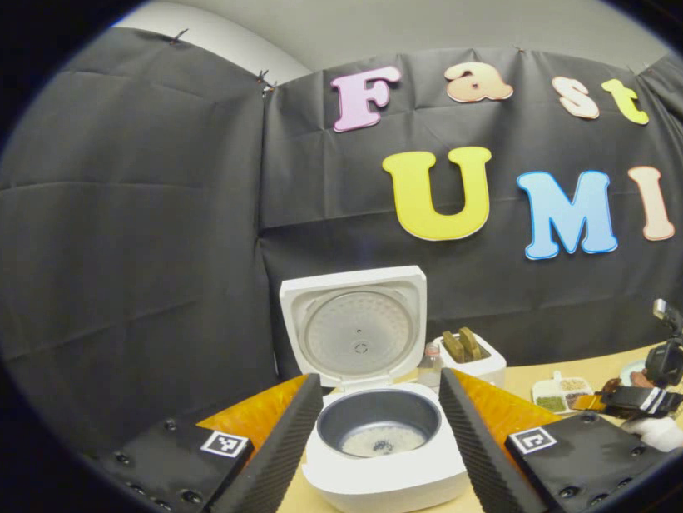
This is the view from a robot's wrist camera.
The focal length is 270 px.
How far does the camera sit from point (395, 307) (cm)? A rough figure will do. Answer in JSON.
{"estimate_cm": 47}
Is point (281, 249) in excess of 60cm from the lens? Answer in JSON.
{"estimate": true}
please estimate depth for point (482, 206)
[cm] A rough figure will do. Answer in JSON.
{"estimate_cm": 74}
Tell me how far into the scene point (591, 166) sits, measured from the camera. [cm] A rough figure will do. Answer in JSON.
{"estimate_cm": 56}
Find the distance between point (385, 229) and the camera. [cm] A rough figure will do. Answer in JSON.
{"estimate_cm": 88}
